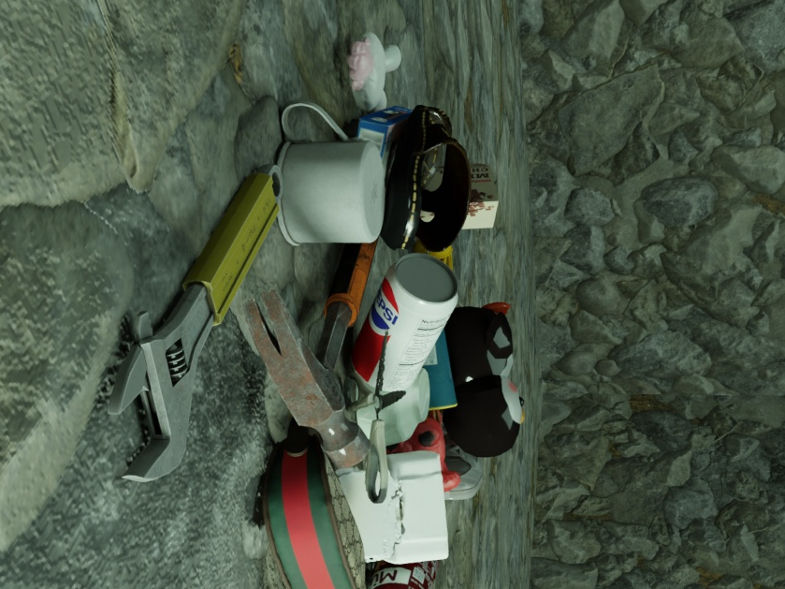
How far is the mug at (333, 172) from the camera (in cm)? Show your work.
Edges: (308, 102), (308, 244)
Physical span across the view ≈ 11.2 cm
Span in the image = 244 - 102 = 142 px
Focal length ≈ 860 px
Distance = focal length · physical span / span in the image = 860 · 11.2 / 142 = 67.8 cm
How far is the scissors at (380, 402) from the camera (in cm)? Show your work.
Edges: (386, 333), (372, 503)
Physical span across the view ≈ 14.9 cm
Span in the image = √((386 - 372)² + (503 - 333)²) = 171 px
Distance = focal length · physical span / span in the image = 860 · 14.9 / 171 = 74.9 cm
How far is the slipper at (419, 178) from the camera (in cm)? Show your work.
Edges: (435, 107), (423, 247)
Physical span across the view ≈ 13.4 cm
Span in the image = √((435 - 423)² + (247 - 107)²) = 141 px
Distance = focal length · physical span / span in the image = 860 · 13.4 / 141 = 81.7 cm
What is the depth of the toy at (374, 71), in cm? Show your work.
Edges: (371, 32), (371, 112)
Physical span across the view ≈ 7.9 cm
Span in the image = 112 - 32 = 80 px
Distance = focal length · physical span / span in the image = 860 · 7.9 / 80 = 84.9 cm
